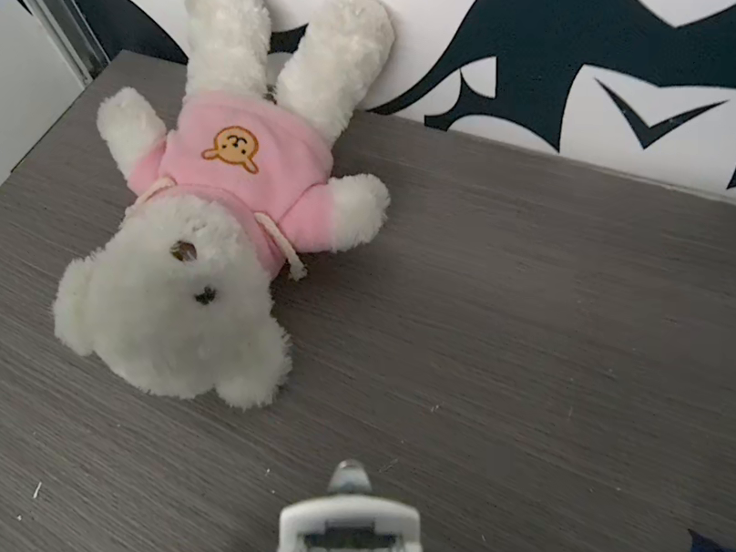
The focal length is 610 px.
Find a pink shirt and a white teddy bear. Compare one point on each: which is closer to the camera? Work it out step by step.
Pink shirt: pixel (244, 157), depth ≈ 42.3 cm
White teddy bear: pixel (165, 301), depth ≈ 36.4 cm
Depths: 36.4 < 42.3
Answer: white teddy bear
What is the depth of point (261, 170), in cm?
42.1
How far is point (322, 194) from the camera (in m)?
0.426
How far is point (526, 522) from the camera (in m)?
0.345
